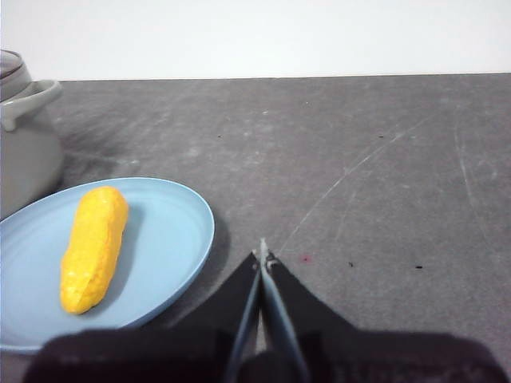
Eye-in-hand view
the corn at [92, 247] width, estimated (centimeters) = 3.8
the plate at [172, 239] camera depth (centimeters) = 32.2
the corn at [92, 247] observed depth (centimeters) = 27.2
